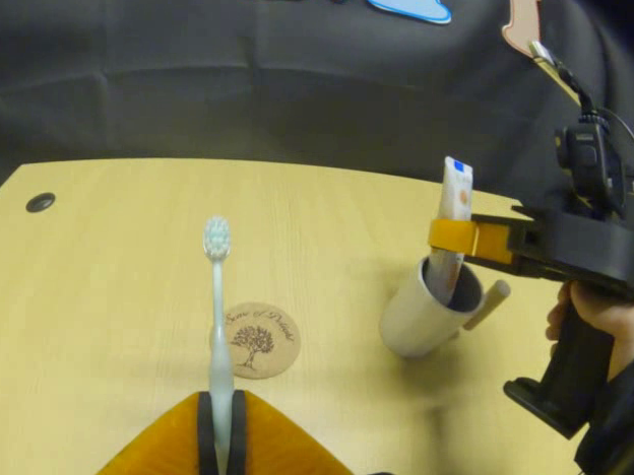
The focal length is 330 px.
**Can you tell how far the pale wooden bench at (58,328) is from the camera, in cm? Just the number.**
31.4

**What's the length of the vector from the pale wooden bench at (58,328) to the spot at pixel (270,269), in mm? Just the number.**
327

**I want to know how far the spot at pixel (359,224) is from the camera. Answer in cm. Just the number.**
60.0

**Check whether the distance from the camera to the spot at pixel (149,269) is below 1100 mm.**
Yes.

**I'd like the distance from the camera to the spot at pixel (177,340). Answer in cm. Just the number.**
35.3

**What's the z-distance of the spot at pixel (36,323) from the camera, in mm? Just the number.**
306

